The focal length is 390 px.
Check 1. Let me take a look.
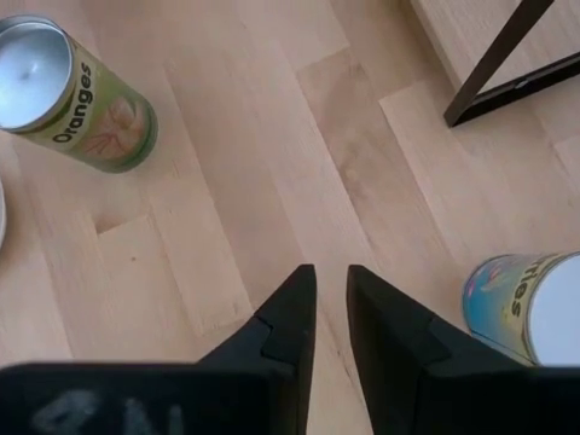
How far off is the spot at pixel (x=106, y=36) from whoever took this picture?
Around 32.6 cm.
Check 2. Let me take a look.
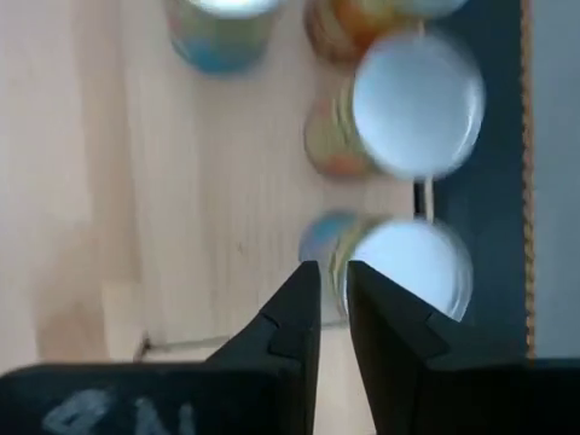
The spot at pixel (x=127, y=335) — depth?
Around 30.2 cm.
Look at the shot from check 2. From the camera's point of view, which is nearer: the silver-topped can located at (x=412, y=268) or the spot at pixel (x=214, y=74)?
The silver-topped can located at (x=412, y=268).
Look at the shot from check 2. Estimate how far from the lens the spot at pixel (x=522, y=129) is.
Around 120.2 cm.
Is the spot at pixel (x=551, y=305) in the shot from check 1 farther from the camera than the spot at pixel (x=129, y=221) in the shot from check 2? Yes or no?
No.
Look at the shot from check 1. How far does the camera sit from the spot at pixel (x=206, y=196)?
Around 29.4 cm.
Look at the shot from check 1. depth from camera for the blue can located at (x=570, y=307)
Around 16.1 cm.
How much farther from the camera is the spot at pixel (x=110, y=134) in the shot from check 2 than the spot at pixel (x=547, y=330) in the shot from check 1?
13.2 cm.
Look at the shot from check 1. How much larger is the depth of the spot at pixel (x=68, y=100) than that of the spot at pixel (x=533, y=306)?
Around 5.2 cm.
